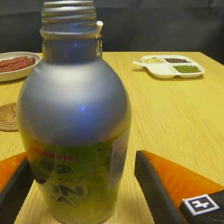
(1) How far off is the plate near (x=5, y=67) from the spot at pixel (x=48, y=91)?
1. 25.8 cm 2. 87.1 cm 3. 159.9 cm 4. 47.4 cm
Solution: 4
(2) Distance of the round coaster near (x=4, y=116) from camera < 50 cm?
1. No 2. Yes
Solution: 2
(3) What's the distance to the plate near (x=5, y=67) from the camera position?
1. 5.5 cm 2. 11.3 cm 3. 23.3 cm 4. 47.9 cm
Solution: 4
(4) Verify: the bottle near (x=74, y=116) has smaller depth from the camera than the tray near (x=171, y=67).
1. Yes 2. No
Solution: 1
